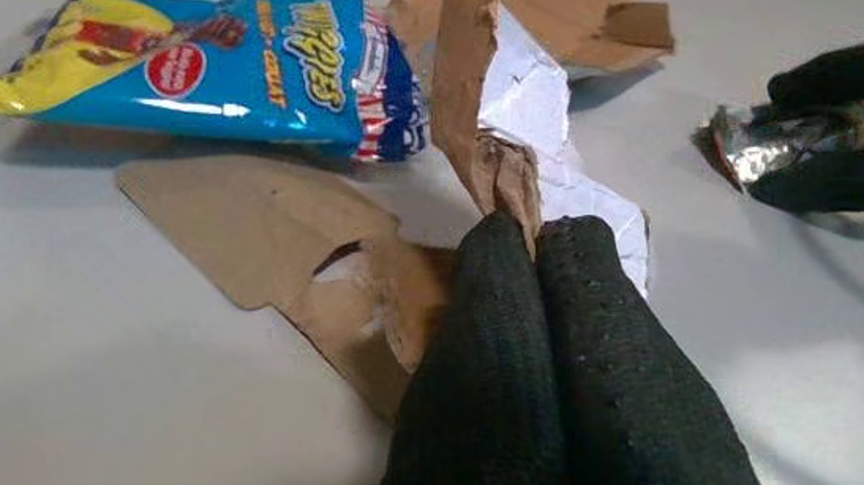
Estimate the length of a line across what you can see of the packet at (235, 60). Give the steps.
True size ≈ 13.4 cm
Edge pixels: (40, 37), (418, 83)
Size in pixels = √((418 - 40)² + (83 - 37)²) = 381 px
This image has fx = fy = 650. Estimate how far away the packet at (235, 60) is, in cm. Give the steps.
Distance from the camera = focal length × true size / size in pixels = 650 × 13.4 / 381 = 22.9 cm
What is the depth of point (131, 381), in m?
0.16
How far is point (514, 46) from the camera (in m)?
0.14
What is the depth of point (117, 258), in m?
0.19
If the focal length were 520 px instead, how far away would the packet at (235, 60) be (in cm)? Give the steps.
Distance from the camera = focal length × true size / size in pixels = 520 × 13.4 / 381 = 18.3 cm
